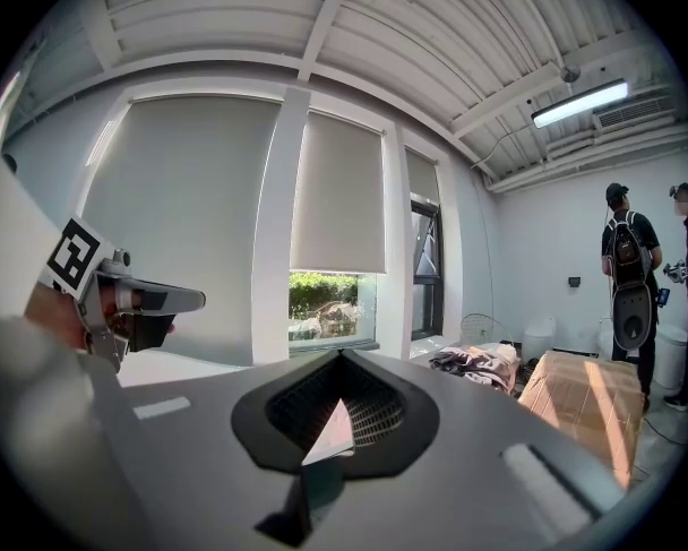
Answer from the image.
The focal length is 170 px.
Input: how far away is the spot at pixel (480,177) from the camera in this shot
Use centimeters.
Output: 198.7 cm
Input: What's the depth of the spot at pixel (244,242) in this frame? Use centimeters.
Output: 99.9 cm
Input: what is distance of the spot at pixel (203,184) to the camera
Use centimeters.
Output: 86.4 cm
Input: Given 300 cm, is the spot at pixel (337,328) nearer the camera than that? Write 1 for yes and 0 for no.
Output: 1
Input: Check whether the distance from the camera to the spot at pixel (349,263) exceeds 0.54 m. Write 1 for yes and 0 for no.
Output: 1
